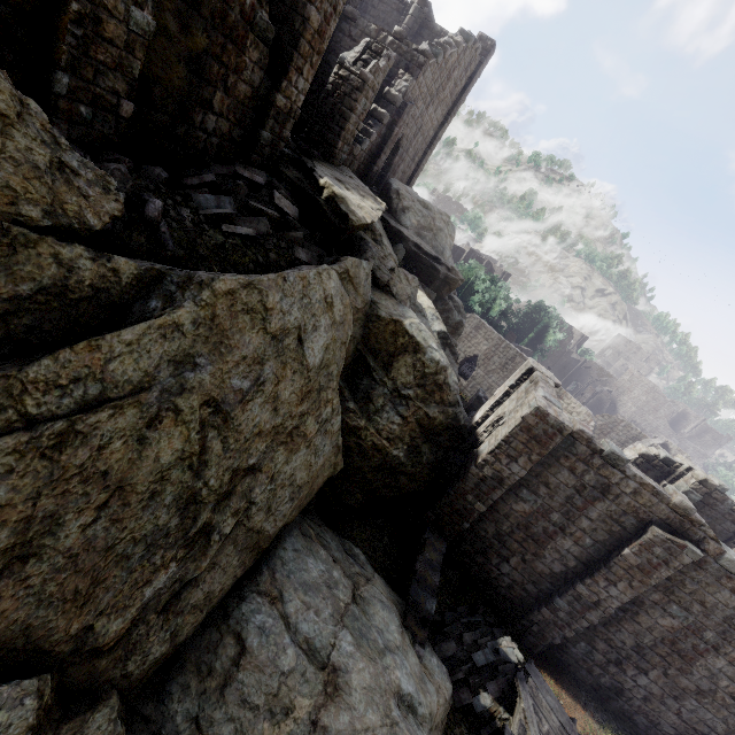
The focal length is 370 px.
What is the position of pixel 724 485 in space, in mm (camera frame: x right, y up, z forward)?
(17966, -5931, 18516)

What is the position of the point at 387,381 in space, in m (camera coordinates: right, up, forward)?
(0.65, -0.46, 11.86)

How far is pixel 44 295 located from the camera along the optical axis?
445 cm

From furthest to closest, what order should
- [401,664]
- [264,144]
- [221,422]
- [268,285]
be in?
1. [264,144]
2. [401,664]
3. [268,285]
4. [221,422]

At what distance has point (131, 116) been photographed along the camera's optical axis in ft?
23.2

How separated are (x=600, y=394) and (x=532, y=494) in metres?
72.9

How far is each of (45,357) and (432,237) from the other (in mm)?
20829

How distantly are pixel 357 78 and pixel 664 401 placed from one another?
285 feet

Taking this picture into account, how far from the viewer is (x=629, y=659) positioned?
12.7 meters

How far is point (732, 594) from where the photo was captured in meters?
11.1

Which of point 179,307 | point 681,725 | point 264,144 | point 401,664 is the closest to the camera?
point 179,307

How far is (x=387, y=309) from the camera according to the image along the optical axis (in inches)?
466

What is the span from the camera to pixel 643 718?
13.1 m

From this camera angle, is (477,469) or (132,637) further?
(477,469)

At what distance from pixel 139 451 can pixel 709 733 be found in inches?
782

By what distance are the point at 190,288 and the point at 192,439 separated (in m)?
2.32

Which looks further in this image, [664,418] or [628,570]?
[664,418]

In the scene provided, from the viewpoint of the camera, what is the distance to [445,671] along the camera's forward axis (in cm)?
967

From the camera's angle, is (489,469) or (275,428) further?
(489,469)

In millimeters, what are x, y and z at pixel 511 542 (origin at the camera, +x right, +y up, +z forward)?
(5166, -6277, 13172)

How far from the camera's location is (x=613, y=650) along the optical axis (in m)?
12.8

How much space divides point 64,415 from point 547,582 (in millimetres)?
15010

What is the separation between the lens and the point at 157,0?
600cm
